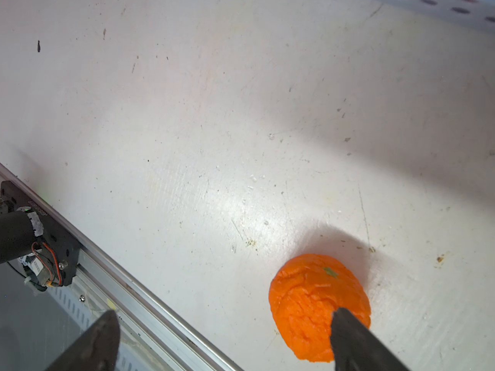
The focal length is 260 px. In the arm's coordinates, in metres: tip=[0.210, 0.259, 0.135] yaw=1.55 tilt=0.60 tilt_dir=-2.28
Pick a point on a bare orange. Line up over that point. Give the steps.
Bare orange: pixel (315, 301)
Where the gripper would land: (303, 231)
Error right in the image: about 0.019 m
Error up in the image: about -0.027 m
Image right, in the arm's axes = (cos(yaw), sin(yaw)) = (cos(1.55), sin(1.55)) = (0.021, 1.000)
Image up, in the arm's axes = (-sin(yaw), cos(yaw)) = (-1.000, 0.021)
Move = error right * image right + error up * image up = 0.019 * (0.021, 1.000) + (-0.027) * (-1.000, 0.021) = (0.027, 0.018) m
Goal = tip + move = (0.210, 0.259) + (0.027, 0.018) = (0.237, 0.277) m
Length of the move = sqrt(0.027^2 + 0.018^2) = 0.032 m
Lined up before the move (within 0.02 m)? 0.032 >= 0.02, so no
